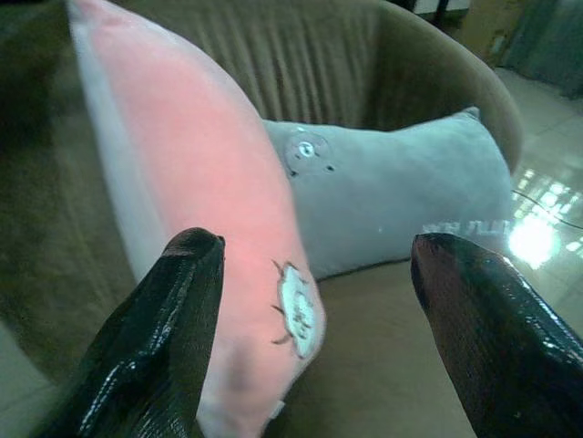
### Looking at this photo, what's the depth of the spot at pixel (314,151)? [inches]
20.4 in.

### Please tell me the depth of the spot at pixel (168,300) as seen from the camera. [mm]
67 mm.

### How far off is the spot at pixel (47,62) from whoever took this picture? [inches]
15.2 in.

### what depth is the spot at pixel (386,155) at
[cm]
52.7 cm.

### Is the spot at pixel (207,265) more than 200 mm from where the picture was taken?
No.

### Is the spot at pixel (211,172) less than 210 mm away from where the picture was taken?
No.

